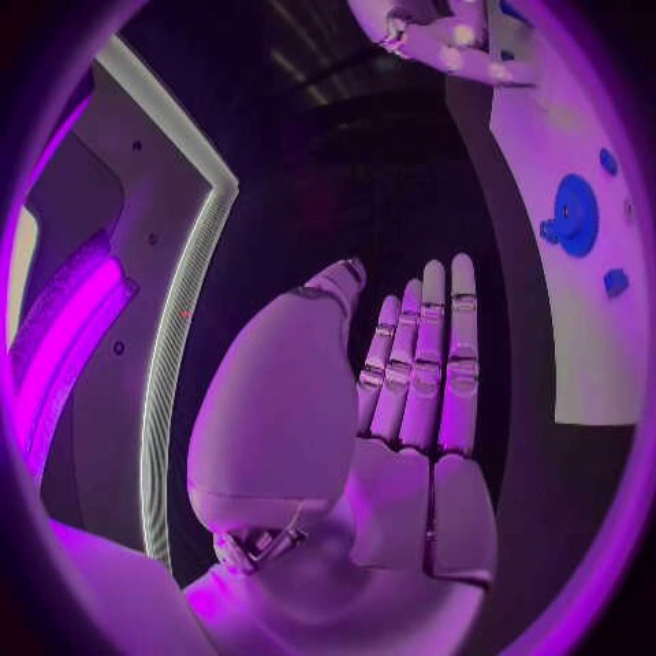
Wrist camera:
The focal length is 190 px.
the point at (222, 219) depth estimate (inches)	54.7
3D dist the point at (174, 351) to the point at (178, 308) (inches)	10.5
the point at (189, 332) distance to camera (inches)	45.2
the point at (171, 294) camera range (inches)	42.8
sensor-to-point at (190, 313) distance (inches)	46.2
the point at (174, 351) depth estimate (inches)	42.0
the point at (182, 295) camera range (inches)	45.0
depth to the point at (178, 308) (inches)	43.9
